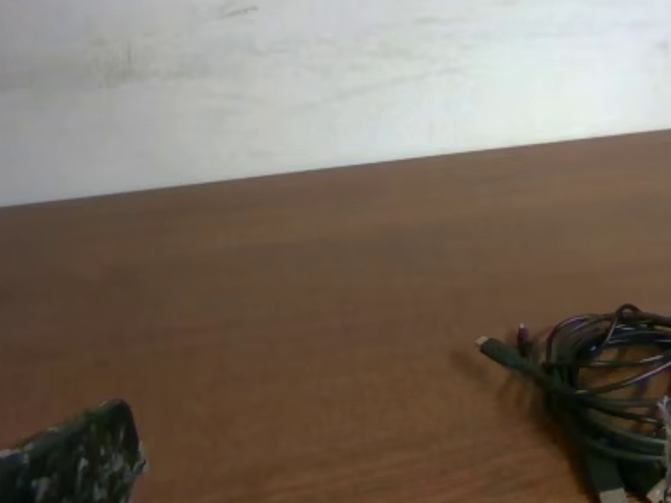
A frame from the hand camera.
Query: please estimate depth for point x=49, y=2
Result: 54.7 cm
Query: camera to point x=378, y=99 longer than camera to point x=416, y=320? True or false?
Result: true
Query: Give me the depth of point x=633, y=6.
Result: 55.1 cm
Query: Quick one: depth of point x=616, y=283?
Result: 39.1 cm
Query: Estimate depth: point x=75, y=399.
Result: 37.2 cm
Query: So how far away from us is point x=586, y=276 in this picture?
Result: 40.2 cm
